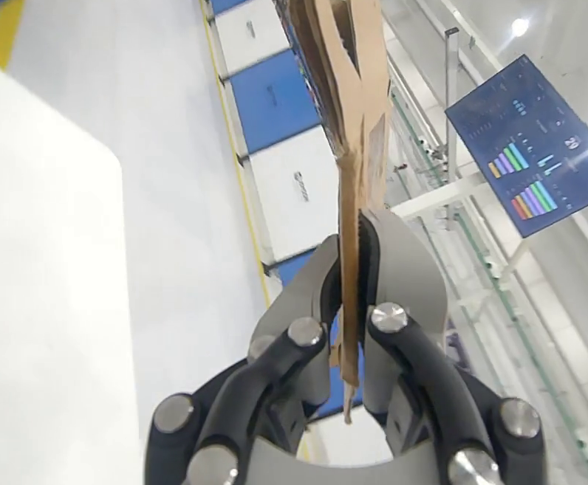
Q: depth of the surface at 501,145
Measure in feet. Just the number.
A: 10.1
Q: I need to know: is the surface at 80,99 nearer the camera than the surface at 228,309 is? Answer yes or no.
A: yes
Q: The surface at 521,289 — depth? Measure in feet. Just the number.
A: 15.2
